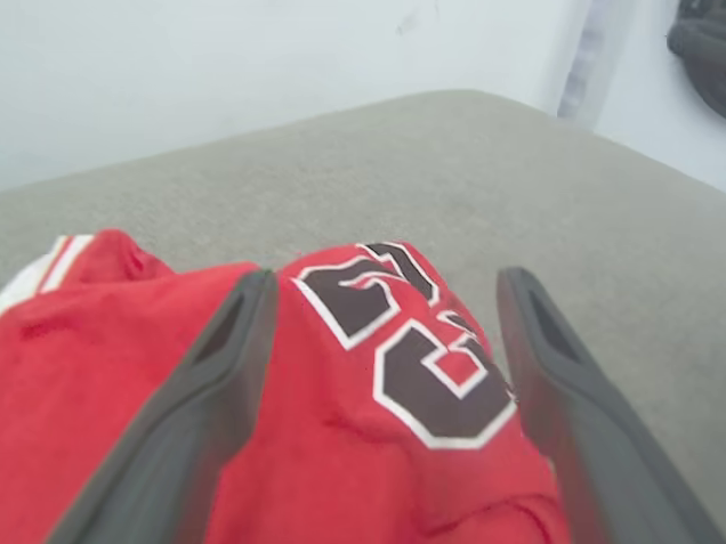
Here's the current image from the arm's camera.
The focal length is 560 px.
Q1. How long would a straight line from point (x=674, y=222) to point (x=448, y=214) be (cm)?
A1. 18.4 centimeters

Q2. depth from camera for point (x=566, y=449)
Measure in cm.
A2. 7.3 centimeters

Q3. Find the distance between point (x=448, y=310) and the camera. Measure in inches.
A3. 8.1 inches

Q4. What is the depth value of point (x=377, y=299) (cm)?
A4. 18.7 centimeters

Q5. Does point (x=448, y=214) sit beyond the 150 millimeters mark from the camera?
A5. yes

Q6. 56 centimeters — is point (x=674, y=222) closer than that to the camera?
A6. yes

